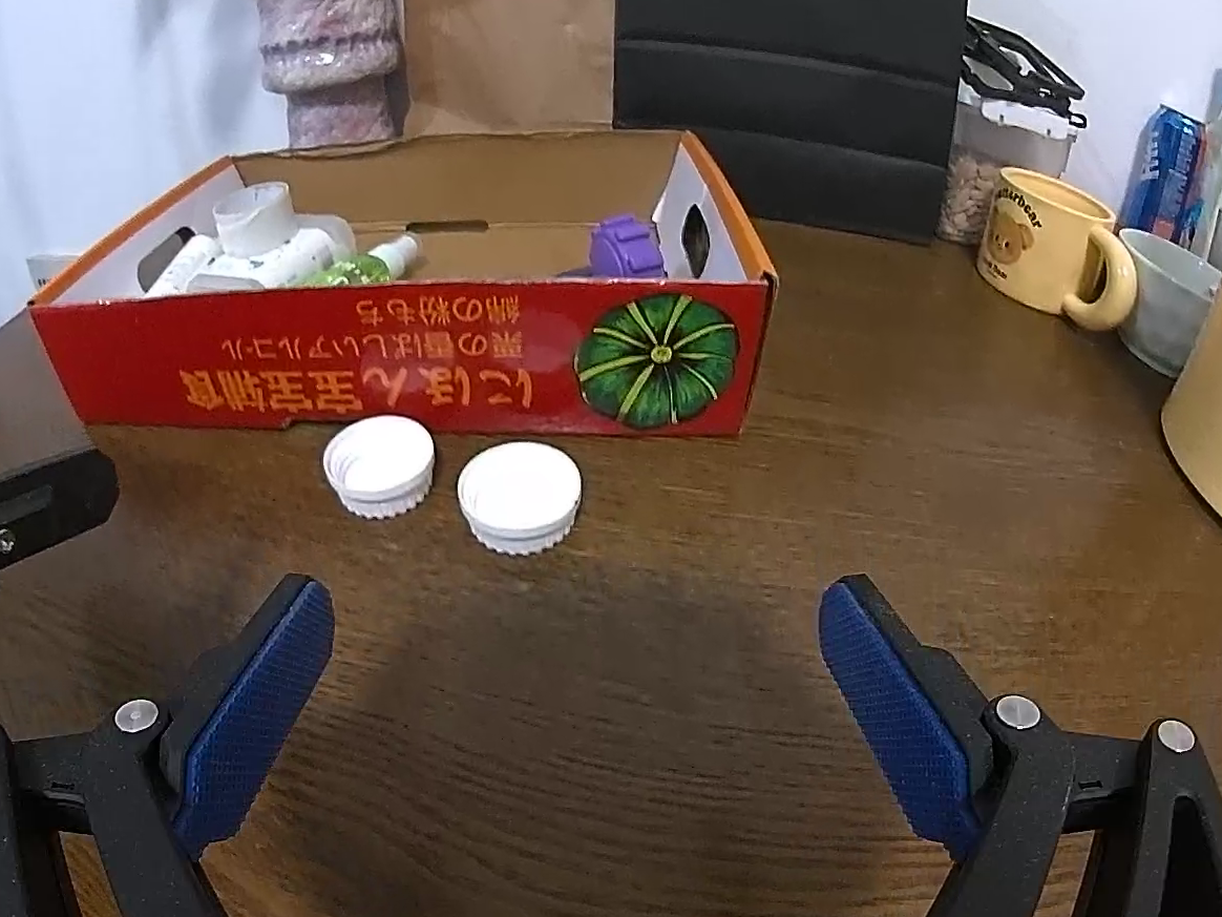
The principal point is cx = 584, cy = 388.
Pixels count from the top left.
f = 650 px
**Roughly where is the yellow bear mug relative to the camera, in cm? Use x forward, y right, z down for the axes and give x, y, z.**
(32.9, 30.7, -9.4)

